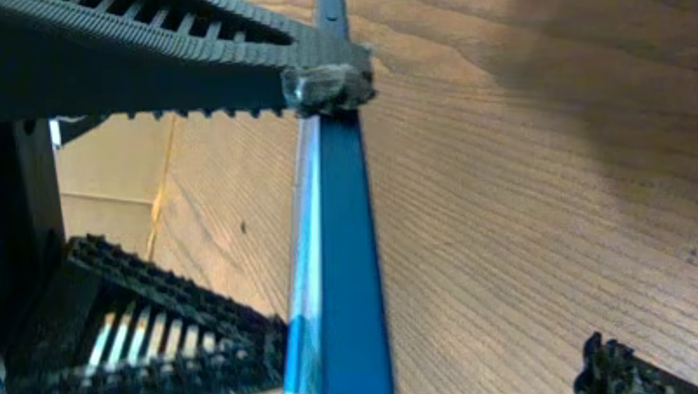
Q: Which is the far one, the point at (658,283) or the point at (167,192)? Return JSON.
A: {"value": "point at (167,192)"}
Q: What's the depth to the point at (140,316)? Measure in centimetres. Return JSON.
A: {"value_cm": 14.8}
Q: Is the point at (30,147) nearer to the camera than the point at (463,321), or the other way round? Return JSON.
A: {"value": "point at (30,147)"}
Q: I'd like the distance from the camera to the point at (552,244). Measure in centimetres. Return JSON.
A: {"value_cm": 19.7}
